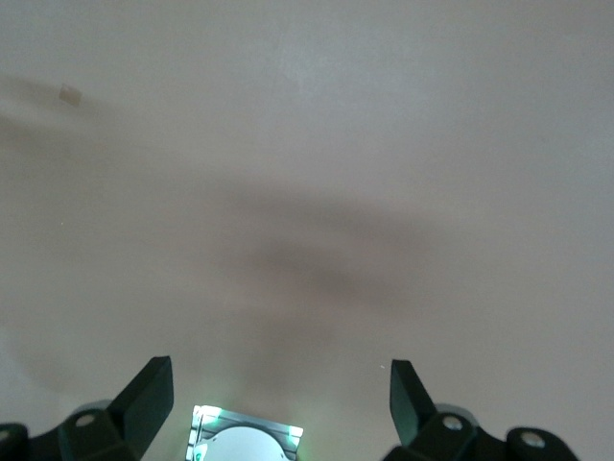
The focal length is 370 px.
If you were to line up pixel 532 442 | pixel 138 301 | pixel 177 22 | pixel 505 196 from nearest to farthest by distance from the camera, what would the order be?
pixel 532 442 → pixel 177 22 → pixel 505 196 → pixel 138 301

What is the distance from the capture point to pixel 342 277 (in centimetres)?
56.6

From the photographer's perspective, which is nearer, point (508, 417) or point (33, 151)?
point (33, 151)

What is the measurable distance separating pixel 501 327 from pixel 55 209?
2.332 ft

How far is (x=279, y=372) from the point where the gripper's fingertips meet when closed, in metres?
0.485

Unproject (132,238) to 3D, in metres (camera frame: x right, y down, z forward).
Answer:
(-0.272, 0.010, 0.569)

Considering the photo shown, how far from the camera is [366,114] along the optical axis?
0.502 meters

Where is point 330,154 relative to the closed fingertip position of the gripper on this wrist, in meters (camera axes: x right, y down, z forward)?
(0.040, -0.168, 0.355)

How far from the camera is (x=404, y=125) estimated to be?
0.503m

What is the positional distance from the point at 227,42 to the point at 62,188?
32.9cm

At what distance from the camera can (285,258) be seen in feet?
1.848

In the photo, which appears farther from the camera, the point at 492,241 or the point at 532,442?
the point at 492,241

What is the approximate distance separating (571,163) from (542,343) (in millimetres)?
277

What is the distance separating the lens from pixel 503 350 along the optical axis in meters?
0.582

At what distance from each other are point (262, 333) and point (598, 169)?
54.1cm

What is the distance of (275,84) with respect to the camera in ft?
1.635

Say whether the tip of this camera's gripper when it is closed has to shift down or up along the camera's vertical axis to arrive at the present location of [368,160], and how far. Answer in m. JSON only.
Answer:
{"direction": "up", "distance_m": 0.159}

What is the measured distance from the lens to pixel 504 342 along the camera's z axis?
57.8 centimetres

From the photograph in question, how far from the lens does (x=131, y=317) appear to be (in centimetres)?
60.5

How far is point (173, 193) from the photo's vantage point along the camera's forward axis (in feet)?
1.794

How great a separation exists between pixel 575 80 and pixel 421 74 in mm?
197

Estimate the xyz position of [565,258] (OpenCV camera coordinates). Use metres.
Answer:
(0.375, 0.039, 0.538)

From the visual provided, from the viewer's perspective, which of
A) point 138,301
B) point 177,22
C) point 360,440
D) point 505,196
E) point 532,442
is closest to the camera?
point 532,442

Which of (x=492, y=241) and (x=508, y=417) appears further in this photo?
(x=508, y=417)

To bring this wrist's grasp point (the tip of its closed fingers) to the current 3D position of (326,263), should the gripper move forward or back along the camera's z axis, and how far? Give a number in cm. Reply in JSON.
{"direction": "forward", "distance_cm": 39.8}

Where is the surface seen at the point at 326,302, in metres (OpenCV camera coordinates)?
(0.027, 0.109, 0.578)

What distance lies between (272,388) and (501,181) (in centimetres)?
48.1
